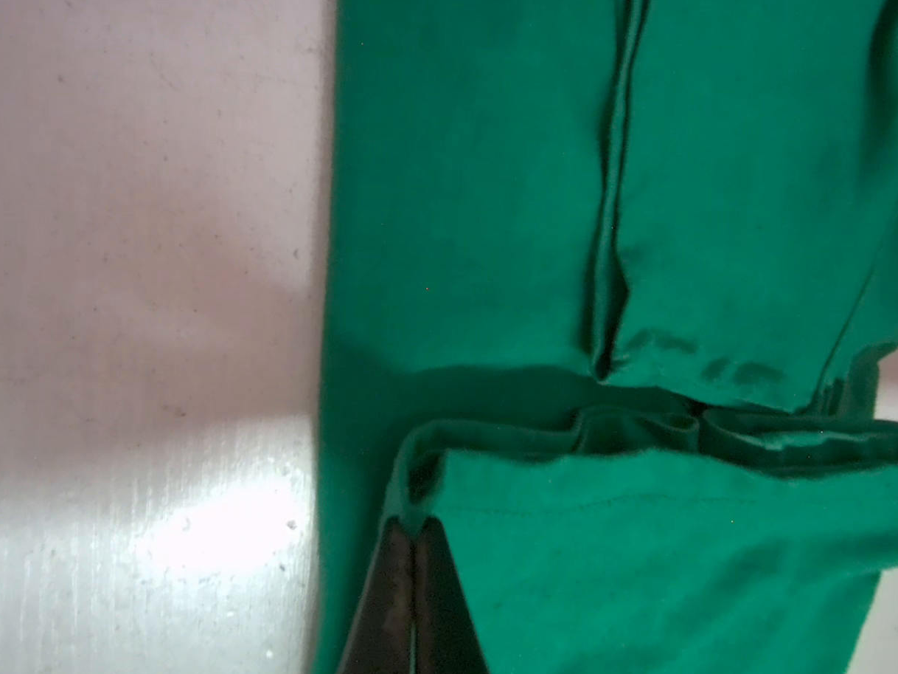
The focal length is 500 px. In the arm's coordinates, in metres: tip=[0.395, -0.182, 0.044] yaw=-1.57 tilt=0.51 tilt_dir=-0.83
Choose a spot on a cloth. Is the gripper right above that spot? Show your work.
Cloth: pixel (663, 38)
Going straight down, the gripper lands at: (359, 482)
Offset right in the picture ≈ 0.074 m
Offset up in the picture ≈ 0.099 m
Picture right, in the arm's axes = (cos(yaw), sin(yaw)) = (cos(-1.57), sin(-1.57)) = (0.001, -1.000)
Picture up, in the arm's axes = (-sin(yaw), cos(yaw)) = (1.000, 0.001)
Move = offset right × picture right + offset up × picture up = 0.074 × (0.001, -1.000) + 0.099 × (1.000, 0.001) = (0.099, -0.074) m
New position = tip + move = (0.395, -0.182) + (0.099, -0.074) = (0.494, -0.256) m
Length of the move = √(0.099² + (-0.074)²) = 0.124 m
Lined up (within 0.02 m)? 0.124 ≥ 0.02, so no
